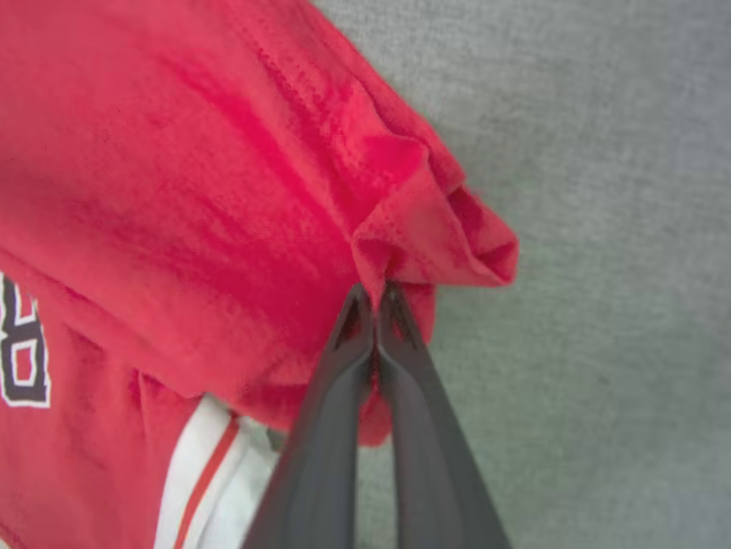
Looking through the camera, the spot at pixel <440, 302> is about 12.1 cm away.
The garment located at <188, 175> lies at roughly 11.9 cm from the camera.
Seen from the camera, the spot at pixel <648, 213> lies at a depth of 11.1 cm.
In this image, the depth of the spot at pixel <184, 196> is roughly 12.0 cm.
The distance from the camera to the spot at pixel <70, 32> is 11.6 cm.
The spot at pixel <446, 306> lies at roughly 12.1 cm from the camera.
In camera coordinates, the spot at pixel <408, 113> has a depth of 10.7 cm.
